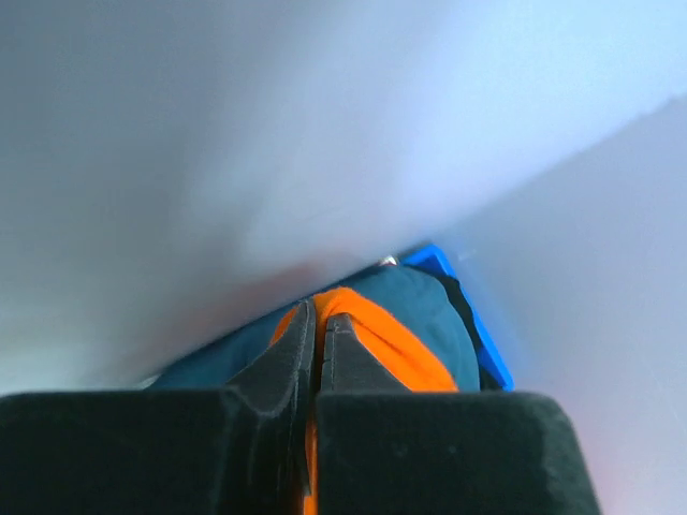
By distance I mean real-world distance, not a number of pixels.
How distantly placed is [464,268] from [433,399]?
495mm

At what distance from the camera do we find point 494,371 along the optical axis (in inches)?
19.74

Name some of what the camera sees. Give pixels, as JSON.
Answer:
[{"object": "floppy orange shirt", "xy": [381, 343]}]

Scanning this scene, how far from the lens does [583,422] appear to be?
45.1 centimetres

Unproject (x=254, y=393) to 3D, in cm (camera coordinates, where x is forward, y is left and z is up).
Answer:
(7.6, 1.7, -2.4)

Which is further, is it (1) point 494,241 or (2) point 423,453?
(1) point 494,241

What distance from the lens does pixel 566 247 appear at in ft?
1.282

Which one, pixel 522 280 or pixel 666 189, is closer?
pixel 666 189

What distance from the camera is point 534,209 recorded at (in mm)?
404

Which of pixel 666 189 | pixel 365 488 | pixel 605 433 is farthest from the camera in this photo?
pixel 605 433

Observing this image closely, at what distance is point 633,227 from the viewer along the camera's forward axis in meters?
0.337

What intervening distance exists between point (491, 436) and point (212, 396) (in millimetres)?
23

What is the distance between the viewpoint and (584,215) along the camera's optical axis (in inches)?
14.38

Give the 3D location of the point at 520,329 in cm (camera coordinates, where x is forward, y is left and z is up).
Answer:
(47.5, -19.7, -7.6)

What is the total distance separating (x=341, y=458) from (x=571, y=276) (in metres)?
0.425

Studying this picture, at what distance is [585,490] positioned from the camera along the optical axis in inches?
1.17

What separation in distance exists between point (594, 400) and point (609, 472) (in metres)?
0.091

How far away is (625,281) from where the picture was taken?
0.359 m
